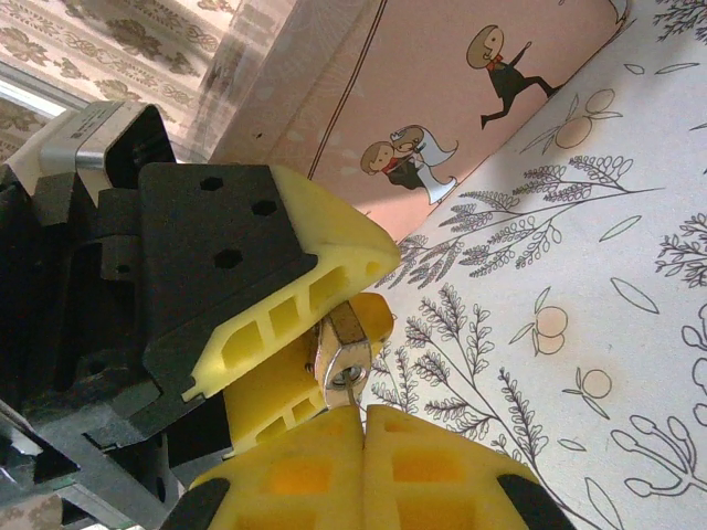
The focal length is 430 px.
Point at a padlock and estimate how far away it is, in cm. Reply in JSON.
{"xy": [339, 353], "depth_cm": 10.4}
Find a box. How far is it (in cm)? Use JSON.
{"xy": [464, 123], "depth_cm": 14.9}
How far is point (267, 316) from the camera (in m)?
0.093
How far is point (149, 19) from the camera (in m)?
0.554
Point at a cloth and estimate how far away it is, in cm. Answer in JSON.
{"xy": [619, 332], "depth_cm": 10.3}
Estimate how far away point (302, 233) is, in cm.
9.5
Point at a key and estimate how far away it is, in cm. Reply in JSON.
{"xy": [350, 390], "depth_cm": 11.4}
